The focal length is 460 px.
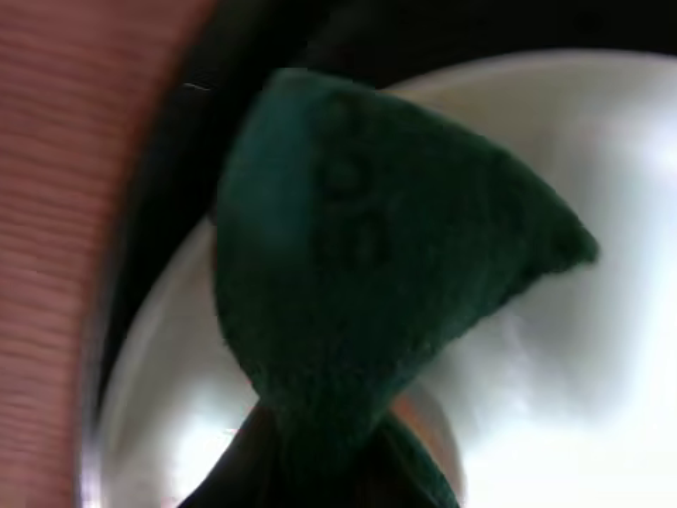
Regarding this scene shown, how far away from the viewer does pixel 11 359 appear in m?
0.10

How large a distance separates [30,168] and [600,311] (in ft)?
0.46

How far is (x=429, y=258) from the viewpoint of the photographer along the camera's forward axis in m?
0.08

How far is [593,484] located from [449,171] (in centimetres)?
10.0

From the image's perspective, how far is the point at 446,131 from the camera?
7.9cm

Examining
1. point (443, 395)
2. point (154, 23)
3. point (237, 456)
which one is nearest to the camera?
point (237, 456)

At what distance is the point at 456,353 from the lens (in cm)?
11.6

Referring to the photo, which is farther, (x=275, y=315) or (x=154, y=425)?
(x=154, y=425)

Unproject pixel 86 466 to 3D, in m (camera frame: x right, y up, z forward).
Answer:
(-0.060, -0.050, 0.104)

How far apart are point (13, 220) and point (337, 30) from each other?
8.4cm

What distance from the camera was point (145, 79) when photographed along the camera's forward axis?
97 millimetres

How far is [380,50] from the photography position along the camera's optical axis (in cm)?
10.0

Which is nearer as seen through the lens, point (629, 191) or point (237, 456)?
point (237, 456)

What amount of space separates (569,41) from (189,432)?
4.90 inches

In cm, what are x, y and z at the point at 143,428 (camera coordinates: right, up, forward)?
(-4.6, -4.1, 10.5)

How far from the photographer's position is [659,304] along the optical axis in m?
0.12

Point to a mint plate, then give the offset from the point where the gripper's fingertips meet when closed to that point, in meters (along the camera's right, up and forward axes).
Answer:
(646, 282), offset (0.083, 0.027, 0.023)

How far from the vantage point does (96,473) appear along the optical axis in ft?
0.34
